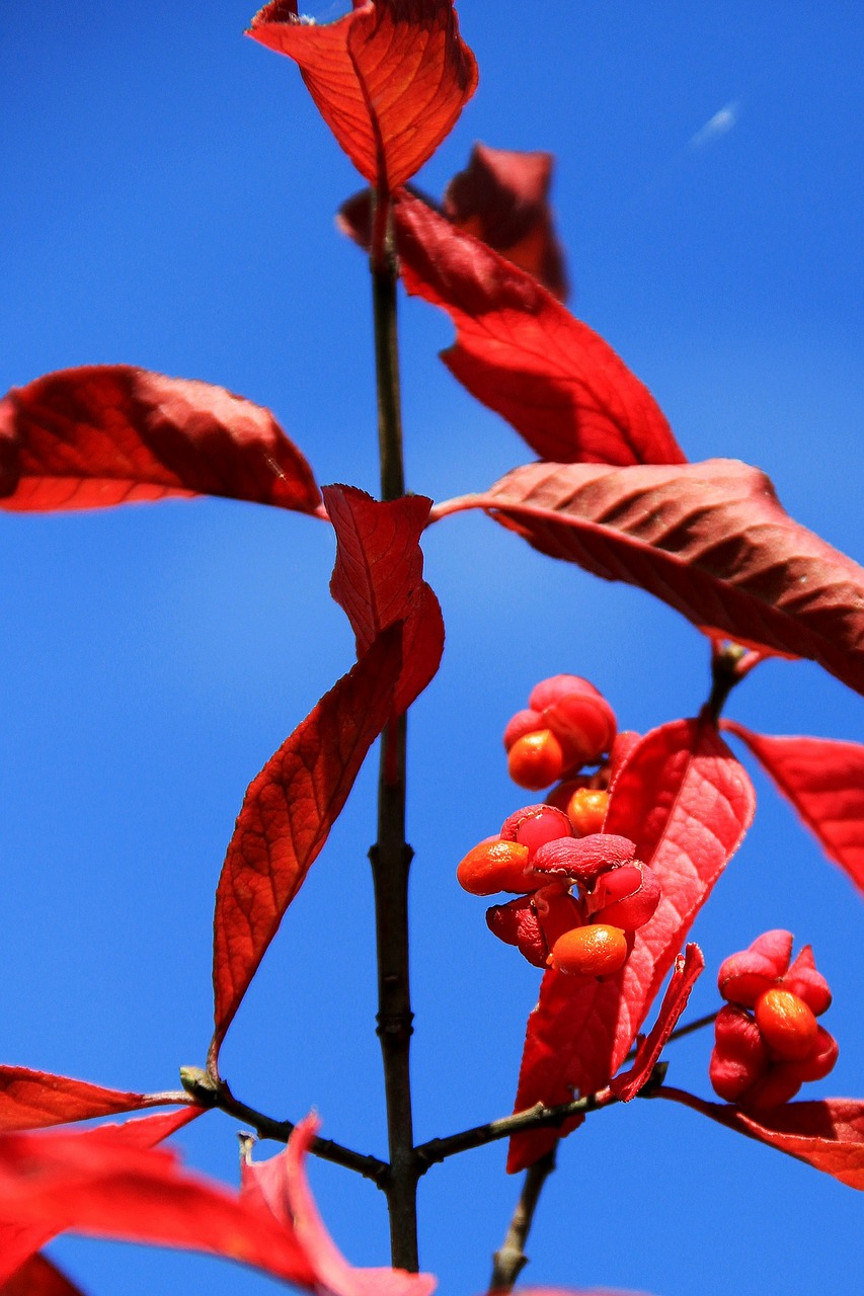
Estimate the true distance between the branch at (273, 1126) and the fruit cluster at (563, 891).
0.032 m

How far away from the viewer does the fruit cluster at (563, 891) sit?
0.167 m

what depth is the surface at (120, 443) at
0.189 m

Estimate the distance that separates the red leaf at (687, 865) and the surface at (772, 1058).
0.020 m

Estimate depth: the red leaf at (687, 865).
0.185 m

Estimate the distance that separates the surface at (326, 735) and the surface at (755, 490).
0.050 m

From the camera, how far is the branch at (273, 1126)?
0.164 m

